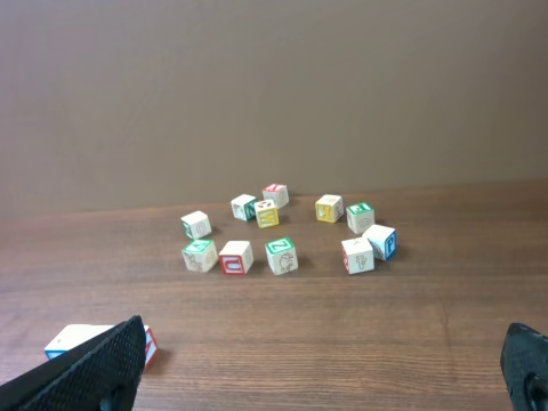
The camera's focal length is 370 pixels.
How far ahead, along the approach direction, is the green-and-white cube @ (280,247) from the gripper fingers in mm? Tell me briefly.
Something like 308 mm.
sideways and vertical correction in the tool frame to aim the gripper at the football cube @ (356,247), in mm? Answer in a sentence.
Aligning the claw with the football cube @ (356,247) in the gripper frame takes 35 mm to the right and 149 mm down.
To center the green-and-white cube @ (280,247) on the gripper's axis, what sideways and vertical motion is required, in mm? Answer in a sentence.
It's 54 mm to the left and 159 mm down.
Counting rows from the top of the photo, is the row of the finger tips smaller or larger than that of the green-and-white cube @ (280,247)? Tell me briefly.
The row number is larger for the finger tips.
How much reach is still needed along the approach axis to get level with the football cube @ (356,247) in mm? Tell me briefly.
Around 293 mm to go.
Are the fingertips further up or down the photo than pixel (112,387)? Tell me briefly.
The fingertips are further up in the photo.
